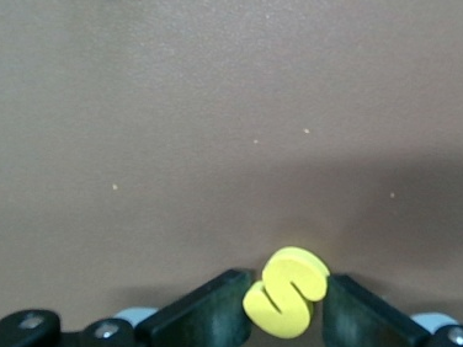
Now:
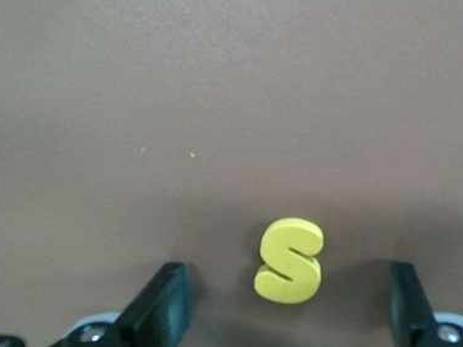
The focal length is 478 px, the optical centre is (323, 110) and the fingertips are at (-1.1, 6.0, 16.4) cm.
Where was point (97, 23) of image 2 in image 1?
[171, 31]
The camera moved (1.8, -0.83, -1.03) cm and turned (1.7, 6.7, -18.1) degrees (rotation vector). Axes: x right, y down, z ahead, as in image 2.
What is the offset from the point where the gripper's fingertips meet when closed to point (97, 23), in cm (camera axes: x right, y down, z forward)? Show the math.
In image 1: (171, 31)
Lens distortion: small
With the camera's turn undone = (171, 31) rotated by (-1.7, -6.7, 18.1) degrees = (141, -11)
Parallax in x = 141 - 97 = 44 px
Pixels from centre = 141 - 323 = -182 px
Depth = (focal length × move right - pixels from centre × move ahead) / parallax = (478 × 1.8 - (-182) × (-1.03)) / 44 = (860.4 - 187.46) / 44 = 672.94 / 44 = 15.3 cm
Right of the camera = (x - centre x) × depth / focal length = (97 - 323) × 15.3 / 478 = -7.2 cm
Down from the camera = (y - centre y) × depth / focal length = (23 - 110) × 15.3 / 478 = -2.8 cm
From the fingertips = (right, down, depth) - fingertips = (-7.2, -2.8, 15.3) - (-1.1, 6.0, 16.4) = (-6.1, -8.8, -1.1) cm
Is that point where the fingertips would close? no
